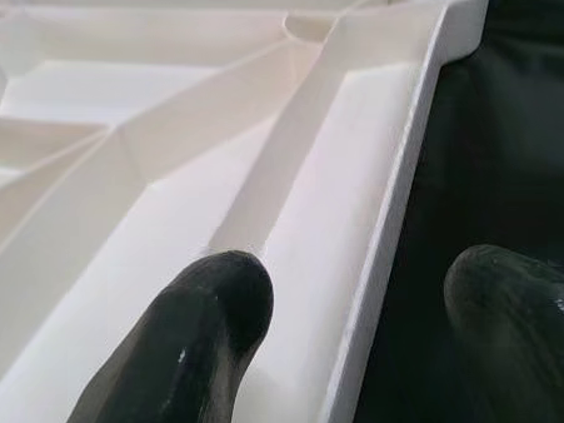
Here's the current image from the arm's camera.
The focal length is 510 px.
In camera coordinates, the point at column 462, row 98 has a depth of 259 millimetres.
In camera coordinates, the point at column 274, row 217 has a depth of 188 millimetres.
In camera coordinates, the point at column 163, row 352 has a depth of 63 millimetres.
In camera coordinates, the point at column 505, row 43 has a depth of 298 millimetres.
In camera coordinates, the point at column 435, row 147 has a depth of 230 millimetres.
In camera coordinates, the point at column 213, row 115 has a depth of 230 millimetres.
